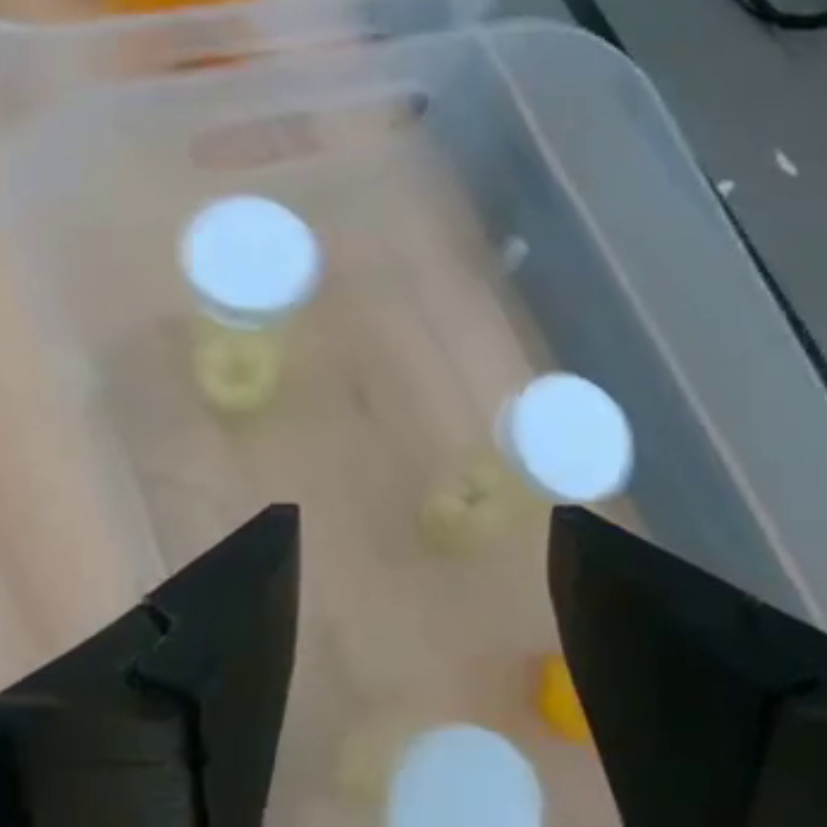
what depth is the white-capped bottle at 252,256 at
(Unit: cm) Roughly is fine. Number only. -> 16
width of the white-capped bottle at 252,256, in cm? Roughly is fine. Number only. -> 2
